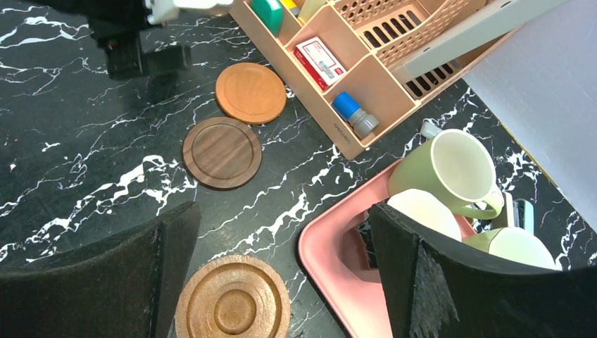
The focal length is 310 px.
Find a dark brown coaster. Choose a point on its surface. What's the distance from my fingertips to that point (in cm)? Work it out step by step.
Where the fingertips would meet: pixel (282, 208), depth ~ 14.9 cm
Dark brown coaster: pixel (220, 146), depth ~ 35.1 cm
Forward = object depth - fingertip depth = 35.1 - 14.9 = 20.2 cm
Right of the fingertips ~ -8.2 cm
Down from the fingertips ~ -4.8 cm
Distance = sqrt(forward**2 + right**2 + down**2) = sqrt(20.2**2 + (-8.2)**2 + (-4.8)**2) = 22.3 cm
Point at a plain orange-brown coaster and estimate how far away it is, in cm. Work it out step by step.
Position in the image: (249, 86)
Edge pixels: (217, 79), (283, 105)
Size in pixels = sqrt((283 - 217)**2 + (105 - 79)**2) = 71 px
True size ~ 8.9 cm
Distance from the camera = focal length * true size / size in pixels = 310 * 8.9 / 71 = 38.9 cm
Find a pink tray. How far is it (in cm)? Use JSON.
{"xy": [332, 253], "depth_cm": 34.7}
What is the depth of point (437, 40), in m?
0.349
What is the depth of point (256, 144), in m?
0.364
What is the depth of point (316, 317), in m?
0.322
